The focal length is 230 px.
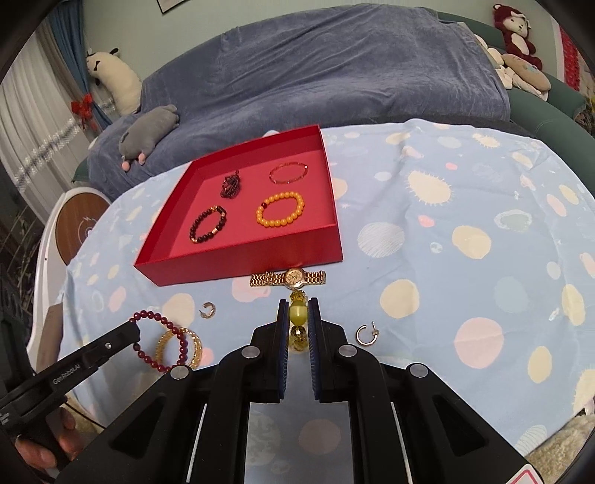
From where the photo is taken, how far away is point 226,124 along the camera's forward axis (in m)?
0.84

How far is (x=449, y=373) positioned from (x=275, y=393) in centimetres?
14.6

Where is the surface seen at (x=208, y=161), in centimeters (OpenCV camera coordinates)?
(-16.6, -16.2, 37.8)

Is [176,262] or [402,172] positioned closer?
[176,262]

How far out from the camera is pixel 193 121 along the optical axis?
105.3 centimetres

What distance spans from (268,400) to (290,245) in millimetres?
150

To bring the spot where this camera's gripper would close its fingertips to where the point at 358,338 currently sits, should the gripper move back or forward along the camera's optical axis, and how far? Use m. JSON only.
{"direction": "forward", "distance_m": 0.039}

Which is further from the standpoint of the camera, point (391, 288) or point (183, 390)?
point (391, 288)

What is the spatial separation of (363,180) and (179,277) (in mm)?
261

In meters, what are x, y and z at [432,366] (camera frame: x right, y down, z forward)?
(0.101, 0.087, 0.137)

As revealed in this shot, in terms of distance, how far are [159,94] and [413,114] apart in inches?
61.62

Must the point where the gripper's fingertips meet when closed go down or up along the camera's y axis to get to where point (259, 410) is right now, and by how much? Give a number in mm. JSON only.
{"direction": "down", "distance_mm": 90}

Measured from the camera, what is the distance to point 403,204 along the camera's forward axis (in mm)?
236

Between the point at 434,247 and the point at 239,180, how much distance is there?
30.5 centimetres

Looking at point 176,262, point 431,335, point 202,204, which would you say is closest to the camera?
point 431,335

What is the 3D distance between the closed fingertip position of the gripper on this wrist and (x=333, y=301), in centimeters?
7.3

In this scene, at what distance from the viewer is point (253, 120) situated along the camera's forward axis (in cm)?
80.8

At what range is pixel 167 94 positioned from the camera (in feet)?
3.61

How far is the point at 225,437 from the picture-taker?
3.8 cm

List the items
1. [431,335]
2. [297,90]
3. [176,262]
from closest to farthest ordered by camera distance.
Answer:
[431,335] < [176,262] < [297,90]

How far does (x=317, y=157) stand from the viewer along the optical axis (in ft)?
1.16

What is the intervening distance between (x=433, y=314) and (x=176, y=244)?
1.086ft

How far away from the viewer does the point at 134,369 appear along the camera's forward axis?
0.628ft

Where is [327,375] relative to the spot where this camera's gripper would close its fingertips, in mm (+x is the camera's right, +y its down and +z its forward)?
(8, 4, -62)

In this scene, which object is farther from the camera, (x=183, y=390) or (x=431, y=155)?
(x=431, y=155)

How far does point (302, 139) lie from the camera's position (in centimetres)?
35.4

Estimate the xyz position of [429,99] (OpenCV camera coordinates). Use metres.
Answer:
(0.525, -0.607, 0.671)
